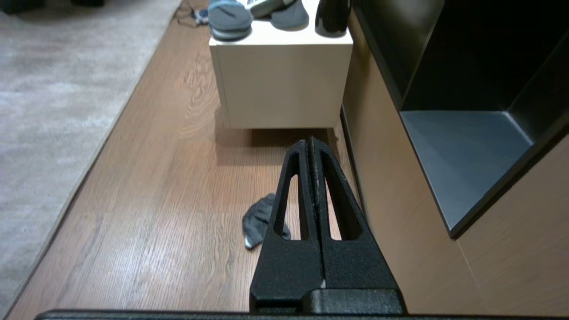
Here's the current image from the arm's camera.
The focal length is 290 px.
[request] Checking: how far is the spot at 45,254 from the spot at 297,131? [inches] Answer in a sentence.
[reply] Going straight from the spot at 45,254 to the spot at 297,131 covers 34.2 in.
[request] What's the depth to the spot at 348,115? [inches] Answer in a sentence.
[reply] The spot at 348,115 has a depth from the camera of 40.7 in.
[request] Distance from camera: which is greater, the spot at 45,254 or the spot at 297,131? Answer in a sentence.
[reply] Comparing the spot at 297,131 and the spot at 45,254, the more distant object is the spot at 297,131.
